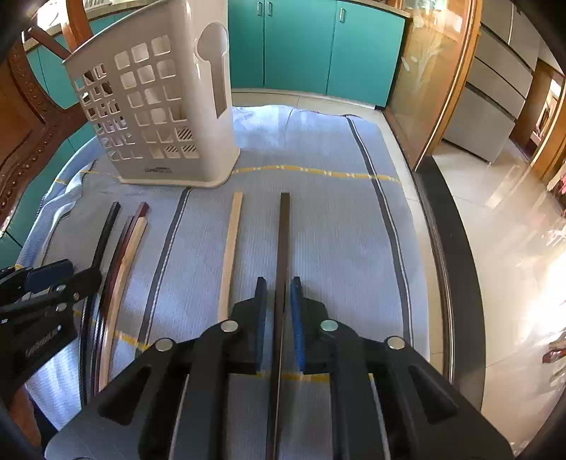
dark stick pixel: <283, 248>
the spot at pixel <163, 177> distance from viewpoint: 18 centimeters
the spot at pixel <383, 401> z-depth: 5 centimeters
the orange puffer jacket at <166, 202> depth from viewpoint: not visible
